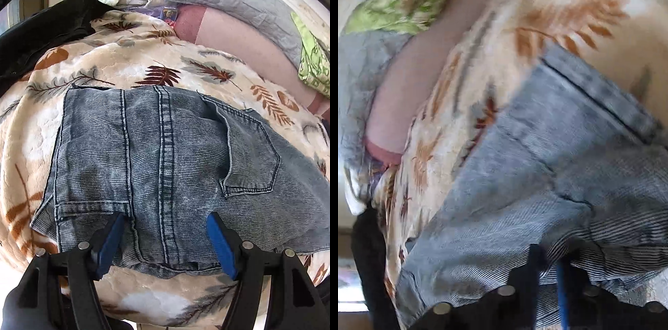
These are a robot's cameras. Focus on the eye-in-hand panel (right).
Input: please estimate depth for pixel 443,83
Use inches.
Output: 17.2 inches
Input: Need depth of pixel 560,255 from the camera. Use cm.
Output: 9.6 centimetres
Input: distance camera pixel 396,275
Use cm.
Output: 50.9 centimetres
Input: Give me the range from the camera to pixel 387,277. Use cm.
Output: 59.8 centimetres
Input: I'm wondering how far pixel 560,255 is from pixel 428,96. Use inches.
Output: 24.0 inches
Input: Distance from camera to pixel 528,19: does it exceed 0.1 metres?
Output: yes
